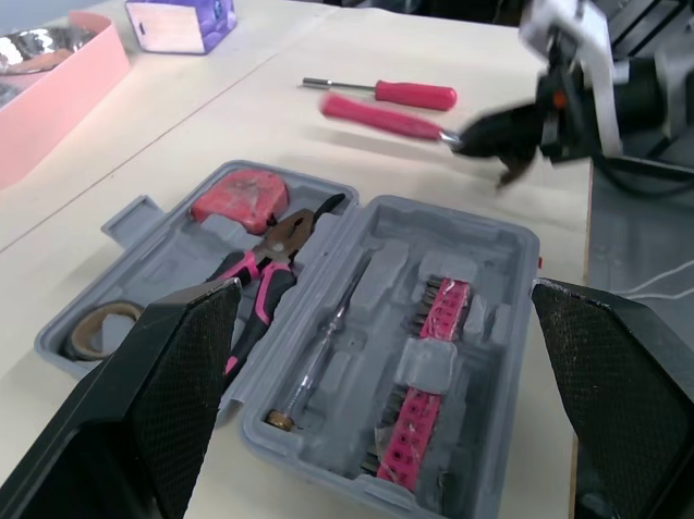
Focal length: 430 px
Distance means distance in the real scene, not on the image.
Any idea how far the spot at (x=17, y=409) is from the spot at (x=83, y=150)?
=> That's roughly 270 millimeters.
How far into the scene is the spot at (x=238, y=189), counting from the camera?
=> 323 millimeters, roughly.
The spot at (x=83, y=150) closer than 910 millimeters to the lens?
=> Yep
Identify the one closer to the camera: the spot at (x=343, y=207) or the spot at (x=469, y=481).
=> Should be the spot at (x=469, y=481).
